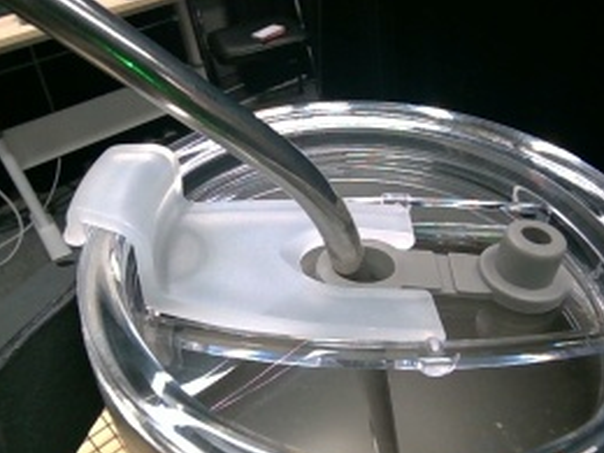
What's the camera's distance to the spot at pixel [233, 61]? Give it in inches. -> 80.1 in or so.
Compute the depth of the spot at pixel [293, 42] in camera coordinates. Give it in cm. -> Somewhere near 205.0 cm.
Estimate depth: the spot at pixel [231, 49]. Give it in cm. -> Roughly 201.8 cm.
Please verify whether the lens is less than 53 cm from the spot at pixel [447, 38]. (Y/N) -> N
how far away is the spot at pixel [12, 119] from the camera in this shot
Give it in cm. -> It's about 176.3 cm away.
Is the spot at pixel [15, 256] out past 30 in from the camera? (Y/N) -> Y
